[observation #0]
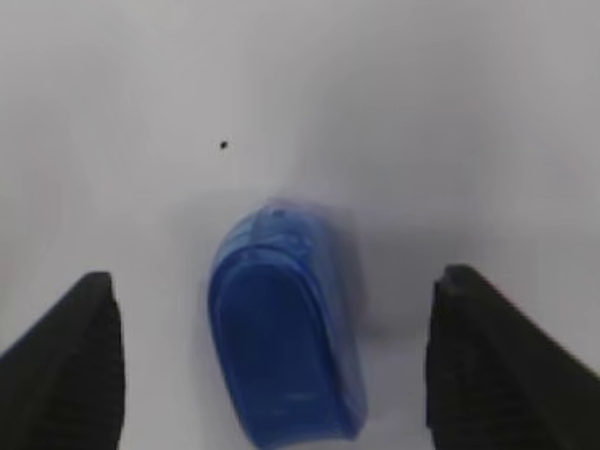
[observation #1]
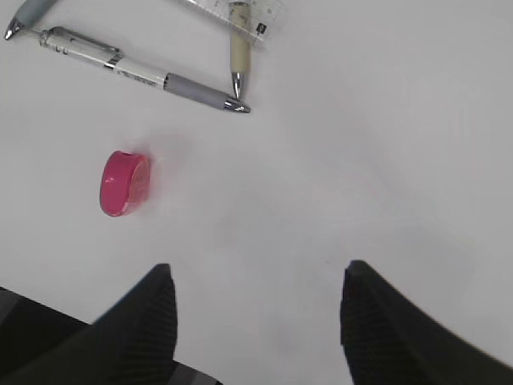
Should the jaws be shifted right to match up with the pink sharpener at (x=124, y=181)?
no
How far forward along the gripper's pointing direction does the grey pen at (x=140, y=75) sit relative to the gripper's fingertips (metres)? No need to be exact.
0.17 meters
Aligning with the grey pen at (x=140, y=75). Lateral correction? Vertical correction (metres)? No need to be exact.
0.07 meters left and 0.03 meters up
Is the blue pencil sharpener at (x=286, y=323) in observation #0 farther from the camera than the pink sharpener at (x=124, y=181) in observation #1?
no
